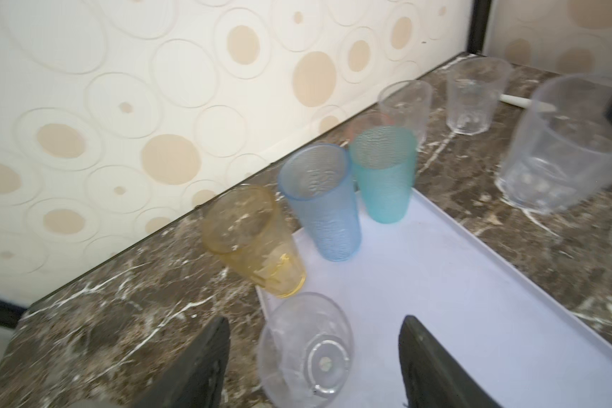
**Question:** how far is the hand from the tray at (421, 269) at the finger tips
**Answer:** About 24.6 cm

